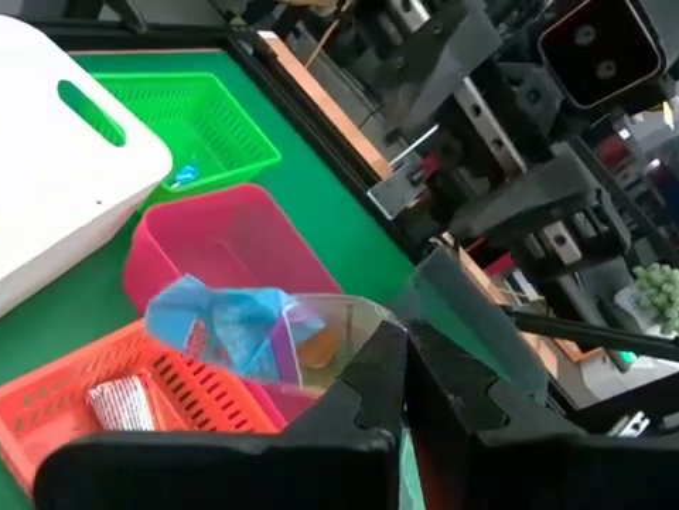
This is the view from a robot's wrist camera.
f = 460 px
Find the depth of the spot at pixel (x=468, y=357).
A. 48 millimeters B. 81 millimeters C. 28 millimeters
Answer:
B. 81 millimeters
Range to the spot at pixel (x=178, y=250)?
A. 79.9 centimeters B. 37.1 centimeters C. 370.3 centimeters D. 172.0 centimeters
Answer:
B. 37.1 centimeters
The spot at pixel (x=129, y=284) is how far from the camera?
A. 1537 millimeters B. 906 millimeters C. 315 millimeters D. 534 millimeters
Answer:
C. 315 millimeters
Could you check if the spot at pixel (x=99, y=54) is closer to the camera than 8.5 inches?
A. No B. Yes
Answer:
A. No
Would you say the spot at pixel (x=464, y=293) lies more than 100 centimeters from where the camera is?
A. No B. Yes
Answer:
A. No
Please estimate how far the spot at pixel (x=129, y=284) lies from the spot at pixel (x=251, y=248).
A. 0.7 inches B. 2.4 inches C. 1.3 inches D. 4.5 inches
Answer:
D. 4.5 inches
